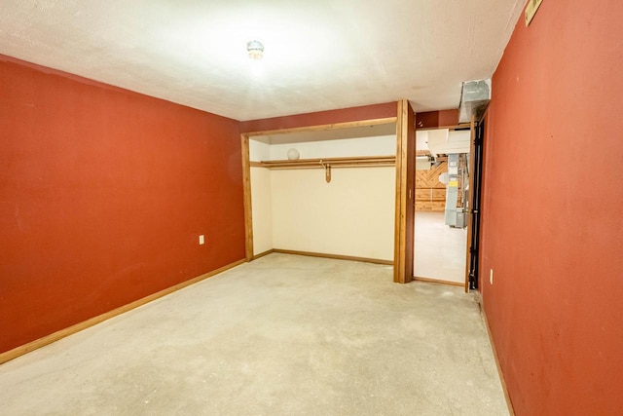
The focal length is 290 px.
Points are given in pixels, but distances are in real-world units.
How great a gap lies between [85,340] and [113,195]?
1296mm

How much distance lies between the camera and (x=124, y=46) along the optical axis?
1995 millimetres

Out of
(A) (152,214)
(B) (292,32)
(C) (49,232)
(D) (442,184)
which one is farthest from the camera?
(D) (442,184)

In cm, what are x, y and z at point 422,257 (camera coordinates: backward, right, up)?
(-494, 191, -85)

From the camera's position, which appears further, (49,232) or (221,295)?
(221,295)

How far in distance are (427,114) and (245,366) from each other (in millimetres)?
3637

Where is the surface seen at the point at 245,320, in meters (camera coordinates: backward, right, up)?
(-2.69, -0.61, -1.05)

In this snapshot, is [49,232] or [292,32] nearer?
[292,32]

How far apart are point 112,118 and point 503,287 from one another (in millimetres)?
3600

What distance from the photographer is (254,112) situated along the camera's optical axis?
3914mm

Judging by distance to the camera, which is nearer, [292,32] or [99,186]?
[292,32]

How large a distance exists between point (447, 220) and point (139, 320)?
794cm

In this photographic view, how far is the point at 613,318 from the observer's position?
2.31ft

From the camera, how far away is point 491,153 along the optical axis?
2.62m

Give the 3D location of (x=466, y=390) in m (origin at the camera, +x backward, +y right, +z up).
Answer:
(-1.75, 0.94, -1.11)

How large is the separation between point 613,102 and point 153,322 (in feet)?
10.6

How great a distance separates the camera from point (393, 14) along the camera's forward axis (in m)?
1.67

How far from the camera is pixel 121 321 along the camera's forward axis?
2.71m

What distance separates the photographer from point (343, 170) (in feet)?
15.7

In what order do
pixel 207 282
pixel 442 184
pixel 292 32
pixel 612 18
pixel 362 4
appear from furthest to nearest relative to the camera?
1. pixel 442 184
2. pixel 207 282
3. pixel 292 32
4. pixel 362 4
5. pixel 612 18

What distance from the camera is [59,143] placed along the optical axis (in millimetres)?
2422

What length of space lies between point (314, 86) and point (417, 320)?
2434mm

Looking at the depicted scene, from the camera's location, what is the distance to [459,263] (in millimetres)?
4520
